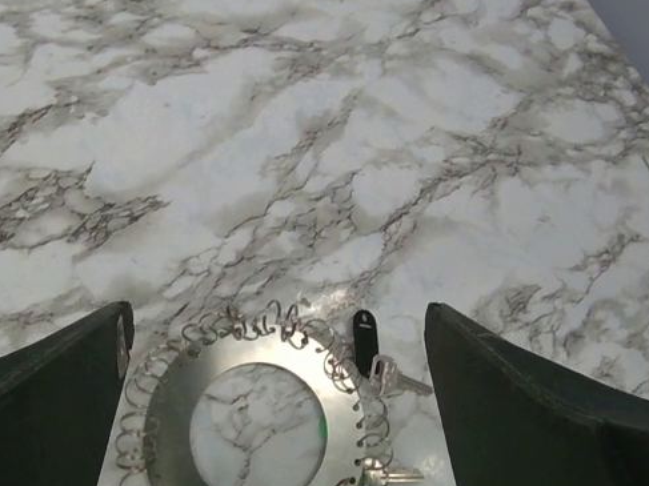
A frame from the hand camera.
Not the pixel distance, the real one: how far is the point at (349, 20) from the point at (456, 362)?
432 millimetres.
What's the additional depth of the point at (289, 64) compared with the point at (249, 239)?
72 millimetres.
what depth is the point at (456, 362) at
124 millimetres.
How far away from the viewer does the point at (219, 63) sit?
420 millimetres.
Depth of the point at (349, 20) from the viewer?
487 millimetres.
For the log: distance between the point at (116, 81) and the point at (249, 239)?
156 millimetres.
Depth reading at the point at (97, 460)?
122 millimetres.
What's the depth to the point at (116, 81)?
382 millimetres.
